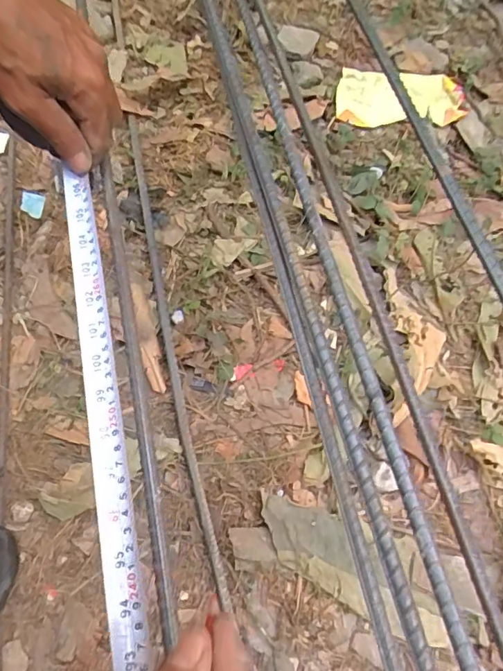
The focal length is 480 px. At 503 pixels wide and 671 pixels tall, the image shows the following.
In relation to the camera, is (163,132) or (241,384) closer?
(241,384)

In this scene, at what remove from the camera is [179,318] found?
1.794 ft

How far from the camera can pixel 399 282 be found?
57.3 centimetres

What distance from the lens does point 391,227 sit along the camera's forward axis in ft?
1.905

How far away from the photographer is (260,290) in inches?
21.97

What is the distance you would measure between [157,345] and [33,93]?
0.279 meters

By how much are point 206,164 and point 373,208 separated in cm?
22.3

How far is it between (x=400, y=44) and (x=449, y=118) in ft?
0.466

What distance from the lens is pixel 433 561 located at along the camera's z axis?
10.41 inches

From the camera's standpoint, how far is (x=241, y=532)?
0.448 metres

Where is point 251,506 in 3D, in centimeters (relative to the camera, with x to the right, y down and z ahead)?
(0.0, 16.4, 45.7)

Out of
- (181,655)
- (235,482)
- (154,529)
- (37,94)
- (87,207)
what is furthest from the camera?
(235,482)

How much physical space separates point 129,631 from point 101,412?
125 millimetres

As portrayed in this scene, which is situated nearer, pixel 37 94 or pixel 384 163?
pixel 37 94

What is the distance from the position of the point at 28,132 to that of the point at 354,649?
49.9cm

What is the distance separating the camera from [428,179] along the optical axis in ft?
2.034

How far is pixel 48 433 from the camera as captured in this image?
1.617ft

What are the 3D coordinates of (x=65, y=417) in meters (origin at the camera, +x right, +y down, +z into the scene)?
(-0.194, 0.086, 0.499)

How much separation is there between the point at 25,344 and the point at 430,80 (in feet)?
2.083

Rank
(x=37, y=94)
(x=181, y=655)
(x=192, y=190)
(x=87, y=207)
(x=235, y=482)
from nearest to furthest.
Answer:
(x=181, y=655), (x=37, y=94), (x=87, y=207), (x=235, y=482), (x=192, y=190)

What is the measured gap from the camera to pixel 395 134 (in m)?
0.650

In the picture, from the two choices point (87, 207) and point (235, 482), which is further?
point (235, 482)

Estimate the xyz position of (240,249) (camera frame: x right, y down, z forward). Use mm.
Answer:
(-14, -104, 575)
